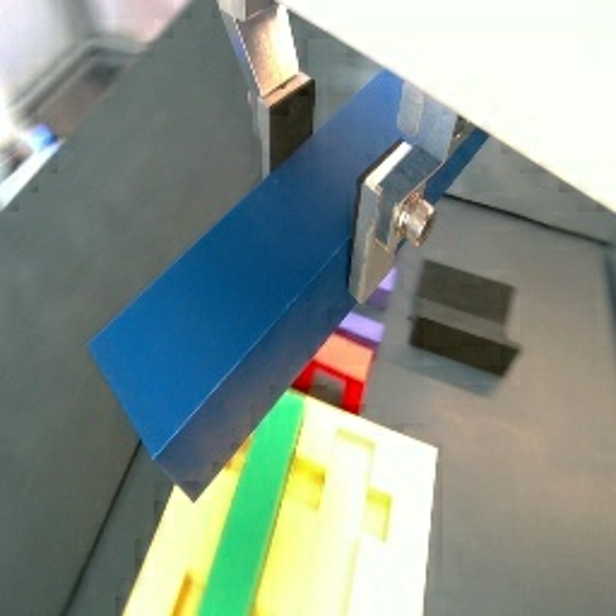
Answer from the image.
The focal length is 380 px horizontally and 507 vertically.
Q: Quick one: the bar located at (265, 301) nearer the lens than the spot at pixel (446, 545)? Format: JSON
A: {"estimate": true}
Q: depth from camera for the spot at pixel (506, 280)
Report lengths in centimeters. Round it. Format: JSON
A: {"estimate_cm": 53}
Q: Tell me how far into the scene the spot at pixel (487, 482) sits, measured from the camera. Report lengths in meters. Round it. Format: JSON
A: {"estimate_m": 0.41}
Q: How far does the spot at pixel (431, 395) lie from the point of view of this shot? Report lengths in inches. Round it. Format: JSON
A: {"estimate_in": 18}
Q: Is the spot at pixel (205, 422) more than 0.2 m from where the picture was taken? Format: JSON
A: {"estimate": false}
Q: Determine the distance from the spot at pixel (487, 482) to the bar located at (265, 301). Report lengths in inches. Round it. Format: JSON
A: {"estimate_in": 15}
